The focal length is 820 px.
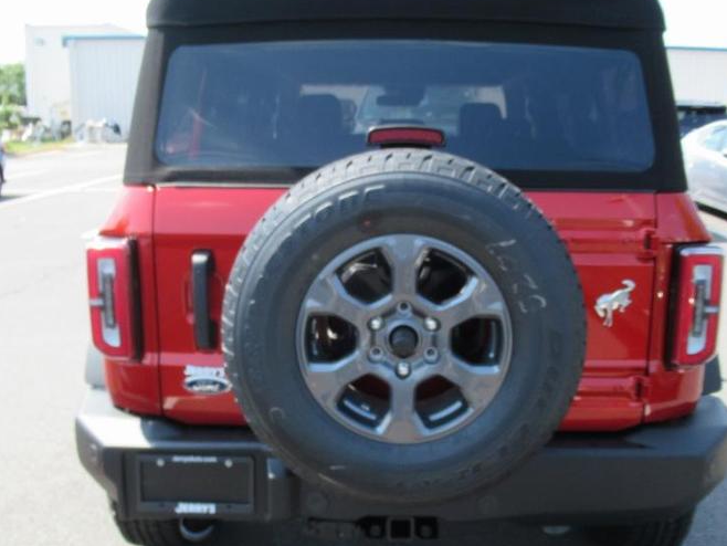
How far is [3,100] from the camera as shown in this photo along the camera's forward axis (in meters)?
57.4

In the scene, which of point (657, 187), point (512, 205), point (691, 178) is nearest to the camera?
point (512, 205)

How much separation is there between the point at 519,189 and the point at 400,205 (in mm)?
495

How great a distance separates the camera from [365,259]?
228cm

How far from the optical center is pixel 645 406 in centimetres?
258

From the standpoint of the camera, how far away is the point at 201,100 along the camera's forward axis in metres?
2.67

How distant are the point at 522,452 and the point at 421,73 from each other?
123cm

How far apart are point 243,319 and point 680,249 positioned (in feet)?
4.34

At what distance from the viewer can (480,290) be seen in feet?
7.03

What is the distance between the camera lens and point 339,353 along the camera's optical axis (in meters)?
2.34

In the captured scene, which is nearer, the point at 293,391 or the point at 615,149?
the point at 293,391

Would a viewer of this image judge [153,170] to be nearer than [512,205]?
No

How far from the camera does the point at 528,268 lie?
82.6 inches

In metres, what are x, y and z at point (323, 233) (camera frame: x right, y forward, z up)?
(-0.10, 2.11, 0.10)

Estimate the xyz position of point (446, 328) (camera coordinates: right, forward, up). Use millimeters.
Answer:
(219, 2159, -146)

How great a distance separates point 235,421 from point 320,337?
18.6 inches

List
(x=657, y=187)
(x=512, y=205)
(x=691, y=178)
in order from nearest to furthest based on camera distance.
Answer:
(x=512, y=205) → (x=657, y=187) → (x=691, y=178)

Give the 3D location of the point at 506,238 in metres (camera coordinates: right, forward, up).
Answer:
(0.37, 2.09, 0.09)

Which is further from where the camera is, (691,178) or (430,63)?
(691,178)

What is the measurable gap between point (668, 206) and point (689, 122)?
15706 millimetres

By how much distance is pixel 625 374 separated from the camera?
100 inches

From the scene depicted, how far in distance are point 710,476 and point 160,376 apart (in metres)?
1.73

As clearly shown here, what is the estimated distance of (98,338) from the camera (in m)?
2.61
